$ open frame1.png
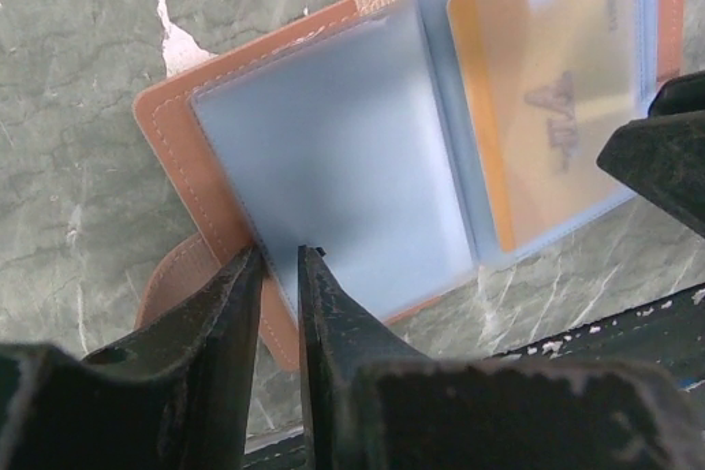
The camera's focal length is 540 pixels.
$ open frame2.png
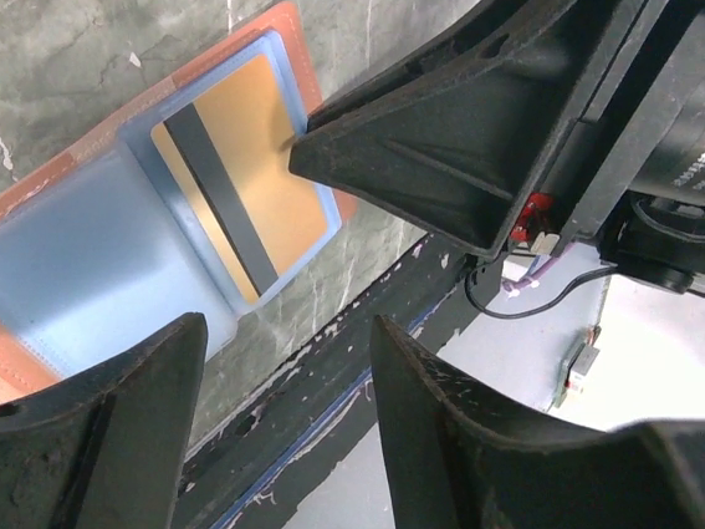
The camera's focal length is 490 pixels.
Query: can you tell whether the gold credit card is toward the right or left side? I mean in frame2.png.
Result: left
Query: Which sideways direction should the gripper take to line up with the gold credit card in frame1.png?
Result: right
